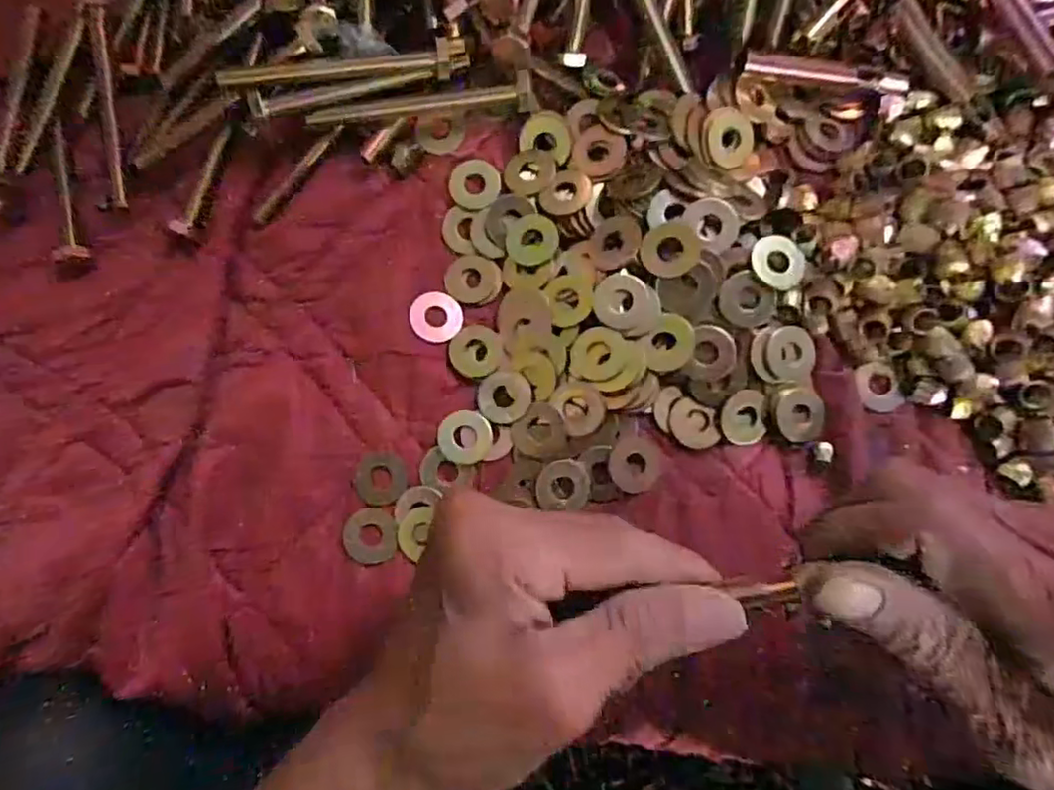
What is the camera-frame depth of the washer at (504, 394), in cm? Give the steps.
Edge pixels: (476, 398), (532, 398)
True size parallel to the image plane: about 2.6 cm
Size in pixels = 532 - 476 = 56 px
Focal length: about 630 px
Depth = focal length * true size / size in pixels = 630 * 2.6 / 56 = 29.2 cm
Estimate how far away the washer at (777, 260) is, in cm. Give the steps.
Edge pixels: (749, 263), (806, 263)
True size parallel to the image plane: about 2.5 cm
Size in pixels = 806 - 749 = 57 px
Depth = focal length * true size / size in pixels = 630 * 2.5 / 57 = 27.6 cm
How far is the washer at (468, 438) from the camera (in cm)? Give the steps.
Edge pixels: (436, 438), (494, 438)
True size parallel to the image plane: about 2.6 cm
Size in pixels = 494 - 436 = 58 px
Depth = focal length * true size / size in pixels = 630 * 2.6 / 58 = 28.2 cm
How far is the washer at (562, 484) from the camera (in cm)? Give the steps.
Edge pixels: (534, 484), (591, 484)
True size parallel to the image plane: about 2.5 cm
Size in pixels = 591 - 534 = 57 px
Depth = focal length * true size / size in pixels = 630 * 2.5 / 57 = 27.6 cm
